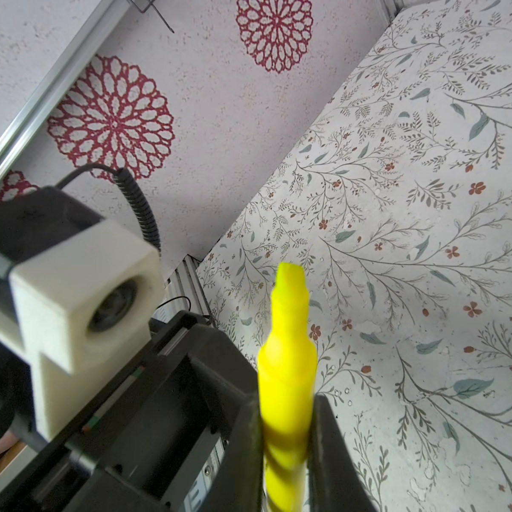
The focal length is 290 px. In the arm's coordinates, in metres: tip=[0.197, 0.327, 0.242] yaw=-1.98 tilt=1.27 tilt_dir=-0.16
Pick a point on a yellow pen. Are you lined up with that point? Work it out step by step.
Yellow pen: pixel (288, 358)
Where the gripper would land if lowered vertically: (457, 471)
Offset right in the image: about 0.027 m, ignoring height (the point only appears left of the landing spot because of the viewpoint)
Offset up in the image: about 0.001 m
Image right, in the arm's axes = (cos(yaw), sin(yaw)) = (cos(-1.98), sin(-1.98)) = (-0.398, -0.917)
Image up, in the arm's axes = (-sin(yaw), cos(yaw)) = (0.917, -0.398)
Move = offset right * image right + offset up * image up = 0.027 * (-0.398, -0.917) + 0.001 * (0.917, -0.398) = (-0.010, -0.025) m
Target = tip + move = (0.197, 0.327) + (-0.010, -0.025) = (0.187, 0.302) m
Distance to move = sqrt((-0.010)^2 + (-0.025)^2) = 0.027 m
Lined up (within 0.02 m)? 0.027 >= 0.02, so no
